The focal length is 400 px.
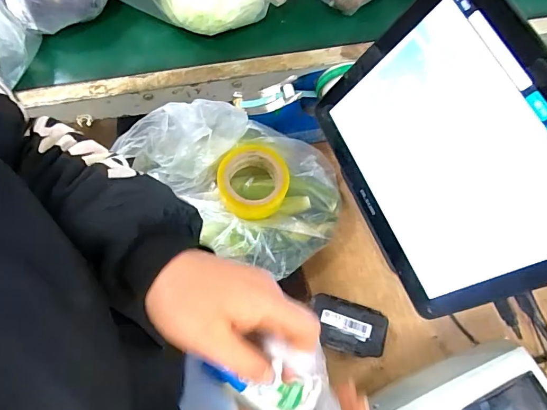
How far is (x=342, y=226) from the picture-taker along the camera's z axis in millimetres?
707

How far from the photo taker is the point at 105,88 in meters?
0.76

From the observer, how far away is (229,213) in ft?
2.05

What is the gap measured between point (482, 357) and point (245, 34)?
69.7cm

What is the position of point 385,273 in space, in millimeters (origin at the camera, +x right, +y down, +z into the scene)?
(185, 115, 692)

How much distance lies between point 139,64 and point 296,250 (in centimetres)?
50.5

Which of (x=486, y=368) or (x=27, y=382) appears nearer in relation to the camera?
(x=27, y=382)

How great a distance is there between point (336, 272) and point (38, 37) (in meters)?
0.72

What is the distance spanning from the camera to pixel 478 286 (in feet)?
1.62

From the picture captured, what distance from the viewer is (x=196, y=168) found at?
0.64 metres

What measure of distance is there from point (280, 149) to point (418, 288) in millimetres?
288

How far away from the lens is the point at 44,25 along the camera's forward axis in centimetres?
72.3

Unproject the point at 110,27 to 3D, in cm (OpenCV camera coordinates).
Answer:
(-33.8, -36.9, 81.1)

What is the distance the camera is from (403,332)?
2.212 ft

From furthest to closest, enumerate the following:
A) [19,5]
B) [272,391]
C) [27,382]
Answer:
1. [19,5]
2. [272,391]
3. [27,382]

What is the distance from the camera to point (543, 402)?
511 mm

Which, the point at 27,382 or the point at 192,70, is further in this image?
the point at 192,70

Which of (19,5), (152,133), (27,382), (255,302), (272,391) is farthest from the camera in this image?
(19,5)

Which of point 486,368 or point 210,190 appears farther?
point 210,190

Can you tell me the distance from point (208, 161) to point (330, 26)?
44.3 centimetres

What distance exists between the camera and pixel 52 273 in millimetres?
247

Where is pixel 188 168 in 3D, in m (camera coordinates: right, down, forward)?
(-0.137, -0.060, 0.644)

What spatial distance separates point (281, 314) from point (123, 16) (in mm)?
770
